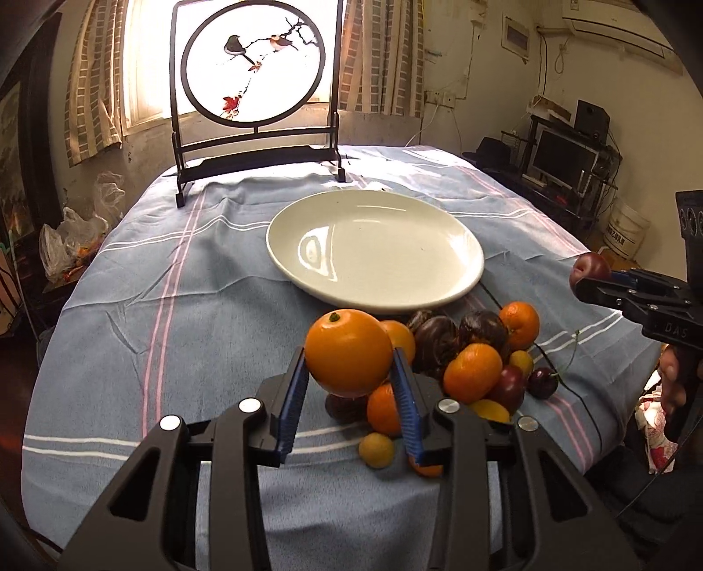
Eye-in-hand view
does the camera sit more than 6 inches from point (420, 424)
no
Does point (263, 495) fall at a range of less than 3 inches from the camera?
no
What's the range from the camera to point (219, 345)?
about 8 inches
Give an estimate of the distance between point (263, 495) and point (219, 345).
about 5 inches
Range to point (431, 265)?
about 12 inches
